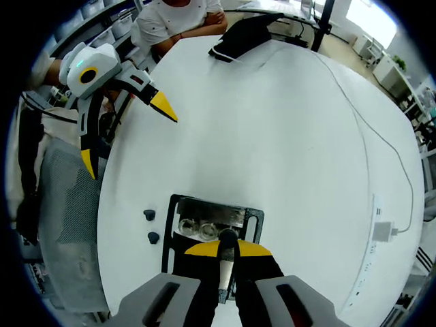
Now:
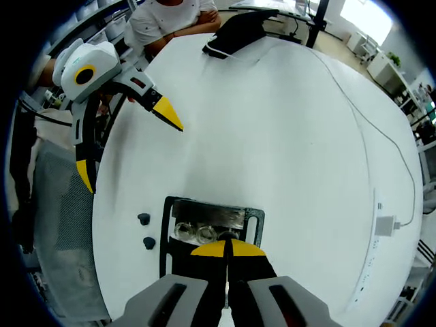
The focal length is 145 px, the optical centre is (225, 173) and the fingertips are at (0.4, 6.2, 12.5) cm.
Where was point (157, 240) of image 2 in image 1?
[161, 235]
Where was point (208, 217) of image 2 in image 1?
[210, 215]
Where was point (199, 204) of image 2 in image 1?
[202, 202]
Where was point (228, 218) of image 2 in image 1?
[229, 216]
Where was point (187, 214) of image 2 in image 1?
[191, 211]
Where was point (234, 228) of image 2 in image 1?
[234, 226]
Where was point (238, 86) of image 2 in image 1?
[243, 90]
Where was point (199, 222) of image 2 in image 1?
[202, 219]
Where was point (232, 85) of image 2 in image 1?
[237, 88]
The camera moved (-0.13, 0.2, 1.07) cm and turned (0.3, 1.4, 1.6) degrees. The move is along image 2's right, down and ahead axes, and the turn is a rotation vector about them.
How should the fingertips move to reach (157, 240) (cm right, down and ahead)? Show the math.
Same point in image 1: (161, 235)
Lens distortion: too large to triangulate
Estimated depth ≈ 18.0 cm
Right of the camera ≈ -10.2 cm
Down from the camera ≈ 9.9 cm
Offset = (right, down, depth) - fingertips = (-10.2, 9.9, 18.0) - (0.4, 6.2, 12.5) = (-10.6, 3.7, 5.5) cm
Between the fingers? no
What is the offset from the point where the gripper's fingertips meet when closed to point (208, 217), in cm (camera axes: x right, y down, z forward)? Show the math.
Same point in image 1: (210, 215)
Lens distortion: small
Corrected for the turn = (210, 215) rotated by (-0.3, -1.4, -1.6) degrees = (208, 216)
Disparity in y = 216 - 217 = -1 px, too small to triangulate
Estimated depth ≈ 14.3 cm
Right of the camera ≈ -1.8 cm
Down from the camera ≈ 4.6 cm
Offset = (right, down, depth) - fingertips = (-1.8, 4.6, 14.3) - (0.4, 6.2, 12.5) = (-2.2, -1.6, 1.8) cm
Between the fingers? no
